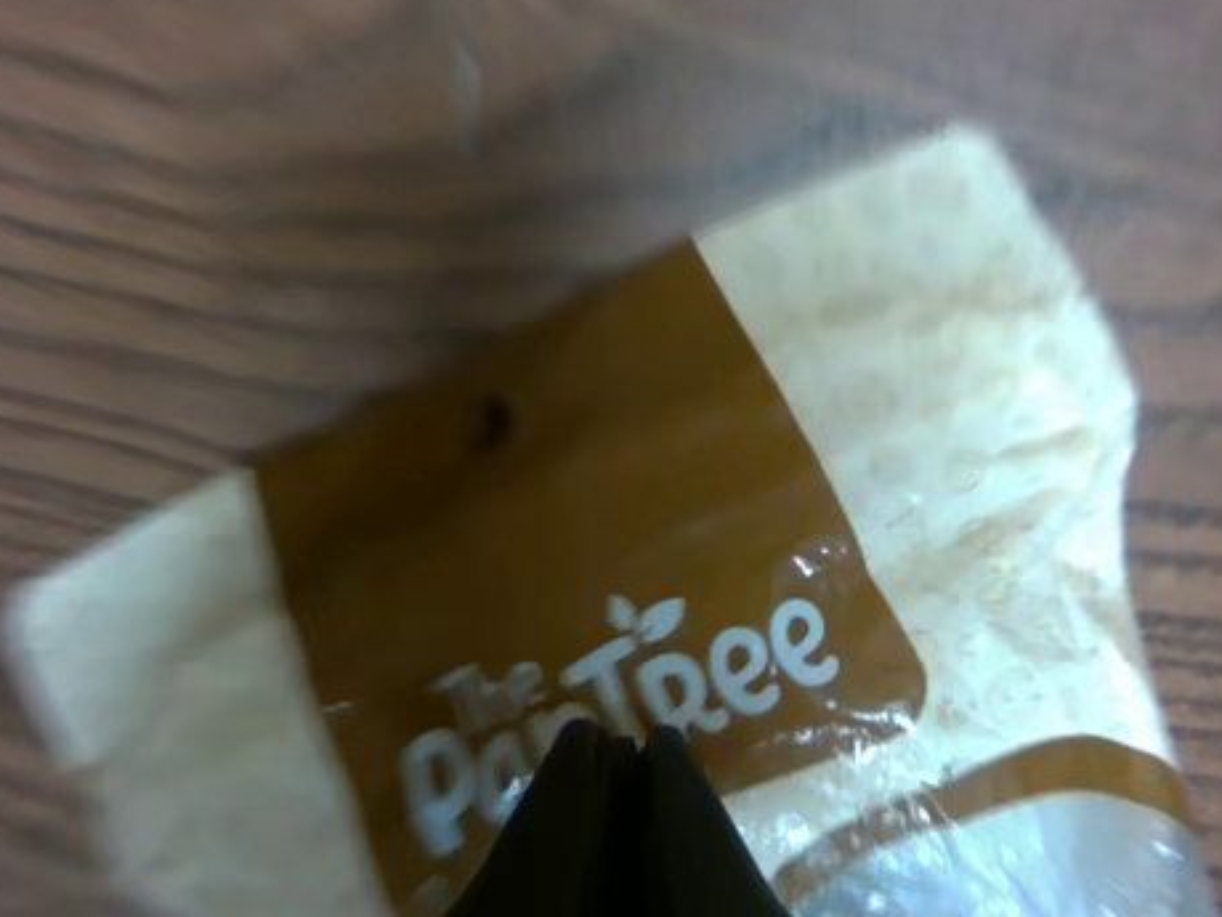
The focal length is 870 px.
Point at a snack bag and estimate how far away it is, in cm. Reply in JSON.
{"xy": [734, 516], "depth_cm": 11.5}
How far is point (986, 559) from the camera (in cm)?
12.0
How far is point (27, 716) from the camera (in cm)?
12.8
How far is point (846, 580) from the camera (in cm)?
11.6
